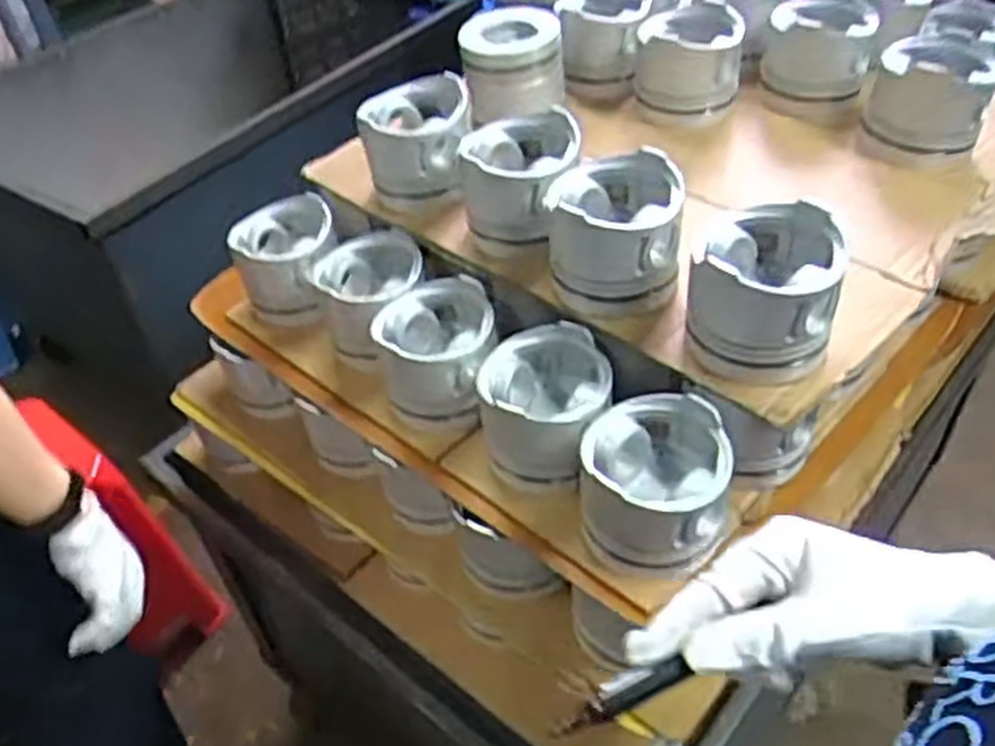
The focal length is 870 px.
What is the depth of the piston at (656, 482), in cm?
61.9
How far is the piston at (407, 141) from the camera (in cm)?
82.6
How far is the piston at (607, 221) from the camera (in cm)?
67.9
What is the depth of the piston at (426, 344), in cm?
75.6
